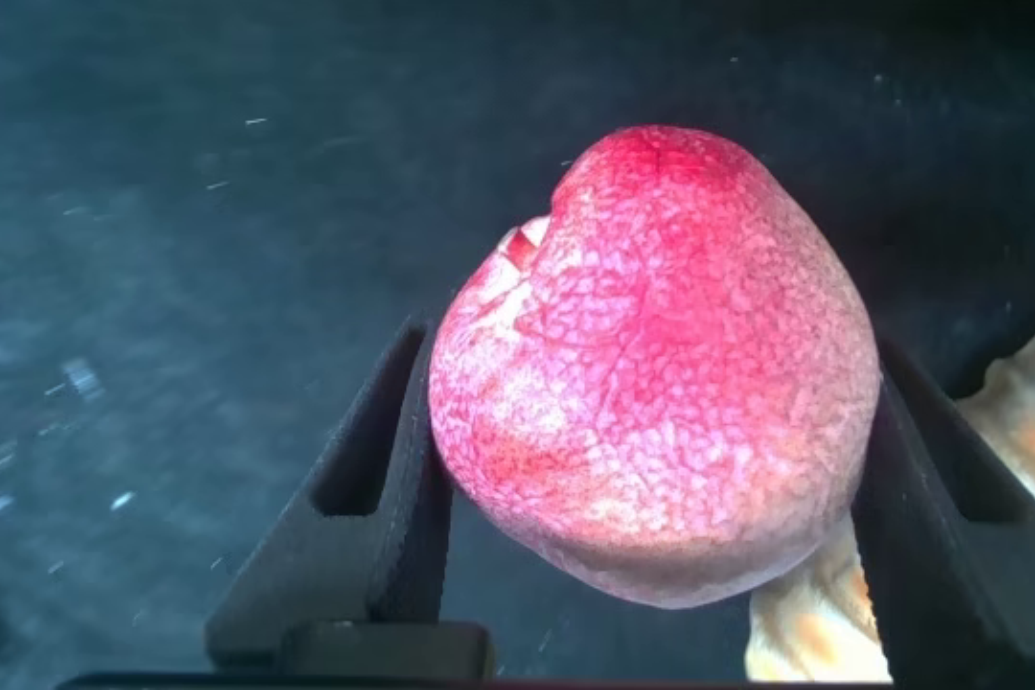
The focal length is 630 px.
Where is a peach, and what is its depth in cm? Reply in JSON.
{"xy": [658, 374], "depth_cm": 7.8}
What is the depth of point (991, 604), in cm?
6.9
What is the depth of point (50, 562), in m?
0.182
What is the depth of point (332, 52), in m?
0.113
